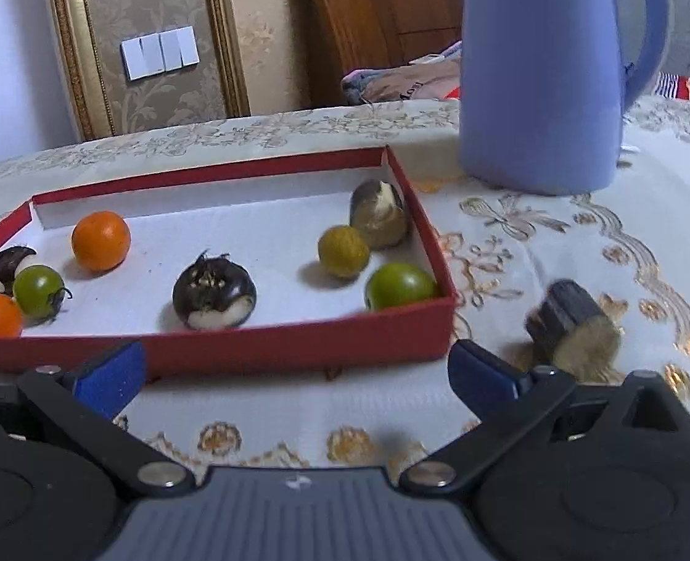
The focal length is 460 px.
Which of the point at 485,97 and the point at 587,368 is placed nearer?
the point at 587,368

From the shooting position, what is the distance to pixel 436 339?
195 millimetres

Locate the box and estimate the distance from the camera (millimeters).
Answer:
(284, 340), 187 millimeters

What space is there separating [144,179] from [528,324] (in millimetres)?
296

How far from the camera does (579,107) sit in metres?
0.292

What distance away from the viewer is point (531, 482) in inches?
2.24

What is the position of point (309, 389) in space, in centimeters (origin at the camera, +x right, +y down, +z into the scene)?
(-1.5, 4.8, 19.5)

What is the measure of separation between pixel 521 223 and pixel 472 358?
204 mm

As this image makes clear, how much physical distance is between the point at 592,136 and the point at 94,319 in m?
0.369

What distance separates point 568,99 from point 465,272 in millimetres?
162

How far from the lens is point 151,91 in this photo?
2.849 ft

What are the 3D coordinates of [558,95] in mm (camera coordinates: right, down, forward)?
(160, -129, 291)

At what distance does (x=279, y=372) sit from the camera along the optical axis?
0.204 m

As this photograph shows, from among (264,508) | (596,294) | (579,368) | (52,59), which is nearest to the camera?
(264,508)

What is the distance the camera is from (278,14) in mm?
1035

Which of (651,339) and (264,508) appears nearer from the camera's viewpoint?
(264,508)

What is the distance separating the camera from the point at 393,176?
31.9 cm

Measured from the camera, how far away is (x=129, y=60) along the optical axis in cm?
80.0
